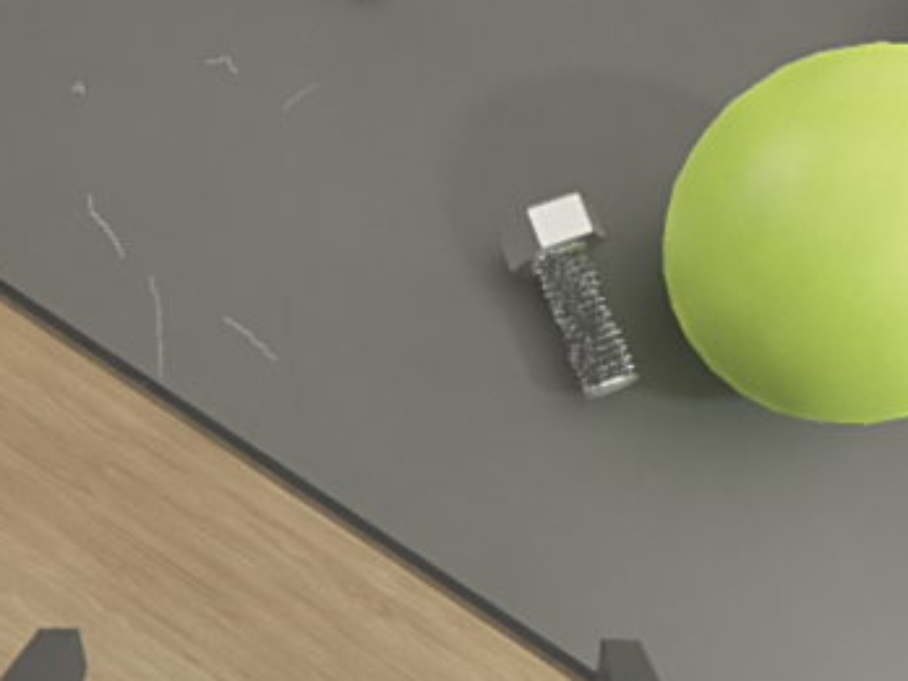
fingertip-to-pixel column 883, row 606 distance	10.6 centimeters
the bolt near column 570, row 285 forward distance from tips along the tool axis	7.1 centimeters
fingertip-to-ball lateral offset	6.7 centimeters to the right
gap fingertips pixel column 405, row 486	5.8 centimeters
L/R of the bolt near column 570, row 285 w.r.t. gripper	right
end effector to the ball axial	3.6 centimeters
